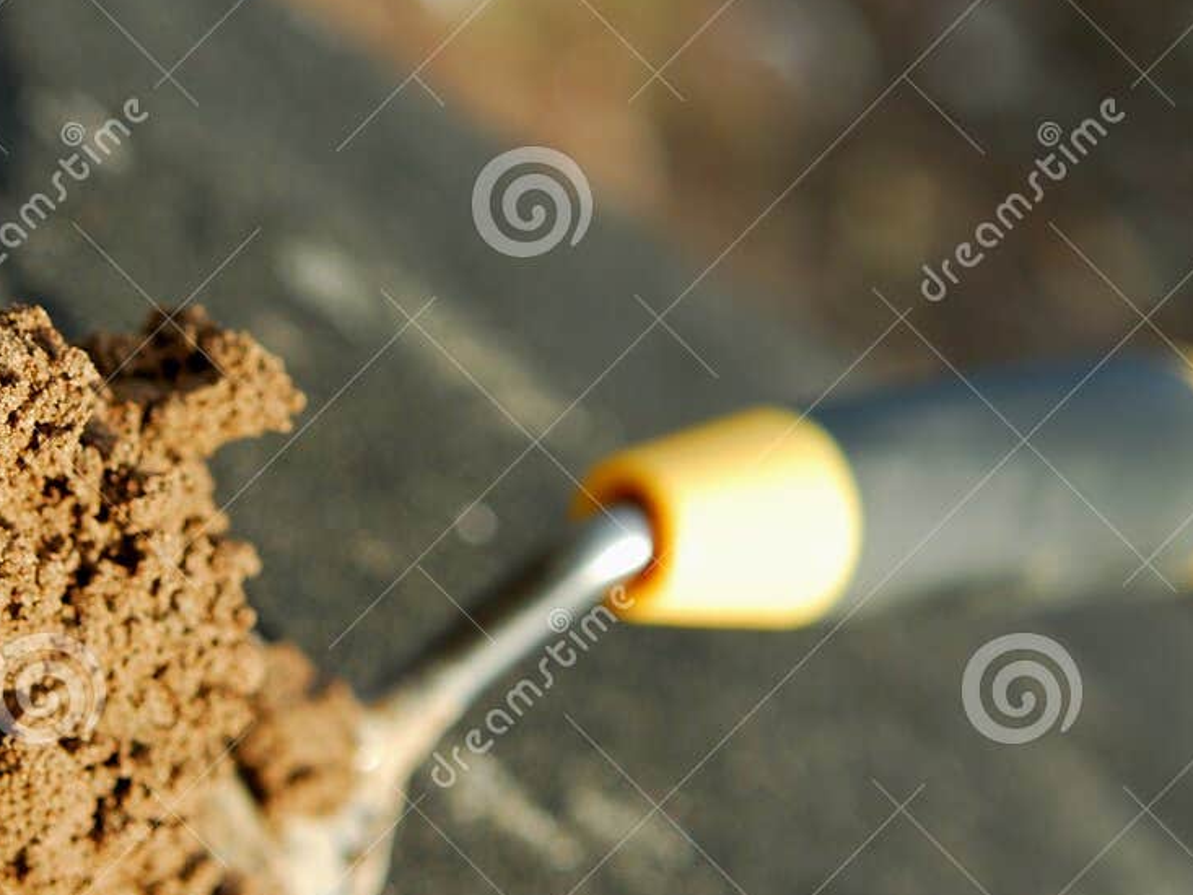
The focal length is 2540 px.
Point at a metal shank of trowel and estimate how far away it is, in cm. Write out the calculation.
Pixel: (510, 628)
Edge pixels: (375, 746), (645, 516)
Apparent size = √((645 - 375)² + (746 - 516)²) = 355 px
Physical size ≈ 5.1 cm
Distance = focal length · physical size / apparent size = 2540 · 5.1 / 355 = 36.5 cm
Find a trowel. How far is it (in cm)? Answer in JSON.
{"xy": [814, 555], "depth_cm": 37.1}
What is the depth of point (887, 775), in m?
0.485
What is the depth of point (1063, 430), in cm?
40.7
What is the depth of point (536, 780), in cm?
43.0
